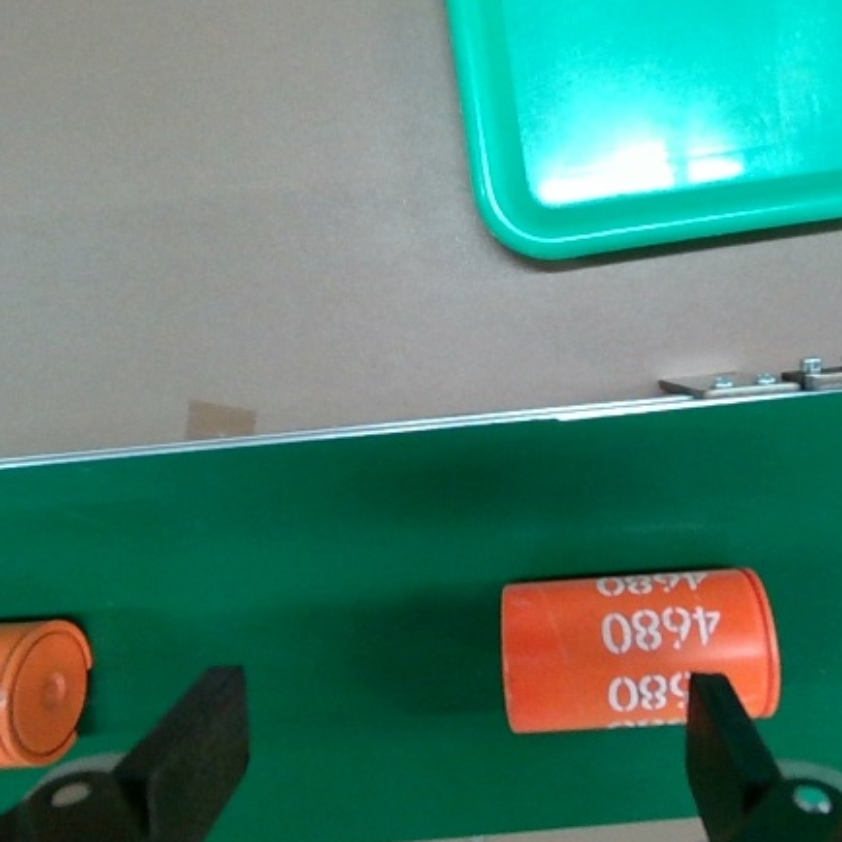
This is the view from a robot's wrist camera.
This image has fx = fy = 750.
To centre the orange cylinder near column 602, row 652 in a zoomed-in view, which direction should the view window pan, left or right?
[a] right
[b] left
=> a
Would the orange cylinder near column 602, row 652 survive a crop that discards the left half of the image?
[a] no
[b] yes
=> b
